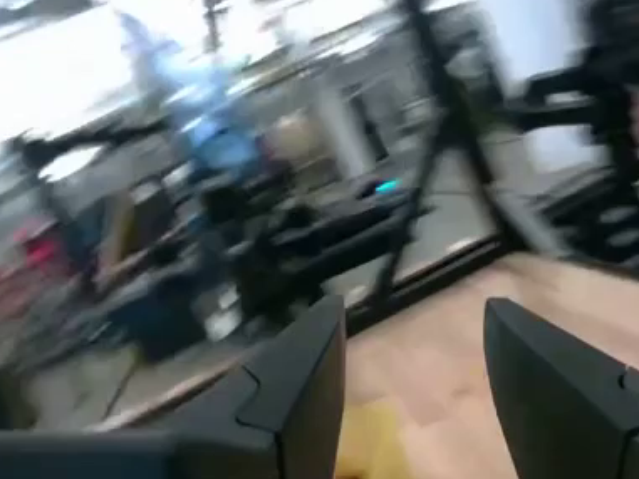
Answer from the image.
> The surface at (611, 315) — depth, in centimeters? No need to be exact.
39 centimeters
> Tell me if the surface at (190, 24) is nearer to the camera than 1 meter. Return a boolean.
false
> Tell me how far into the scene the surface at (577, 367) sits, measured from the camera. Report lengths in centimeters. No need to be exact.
7 centimeters
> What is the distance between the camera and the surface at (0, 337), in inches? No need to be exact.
127 inches
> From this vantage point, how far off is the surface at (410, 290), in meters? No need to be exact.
0.58 meters
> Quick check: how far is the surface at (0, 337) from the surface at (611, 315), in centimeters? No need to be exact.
352 centimeters
